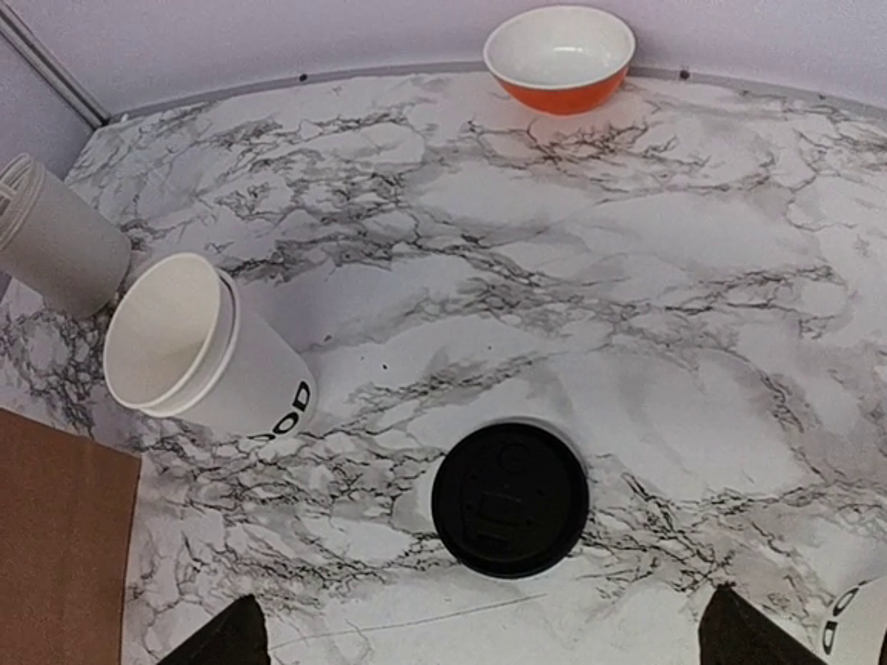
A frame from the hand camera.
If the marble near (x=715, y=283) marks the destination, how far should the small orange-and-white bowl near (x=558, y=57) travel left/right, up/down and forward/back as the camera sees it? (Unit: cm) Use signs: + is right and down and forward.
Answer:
[8.6, 20.5, -7.4]
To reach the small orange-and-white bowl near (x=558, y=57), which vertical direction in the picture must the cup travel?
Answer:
up
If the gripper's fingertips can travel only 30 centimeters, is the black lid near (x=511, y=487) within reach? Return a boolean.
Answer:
True
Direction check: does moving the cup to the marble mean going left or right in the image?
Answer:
right
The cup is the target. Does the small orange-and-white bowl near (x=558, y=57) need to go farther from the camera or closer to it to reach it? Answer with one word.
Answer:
closer
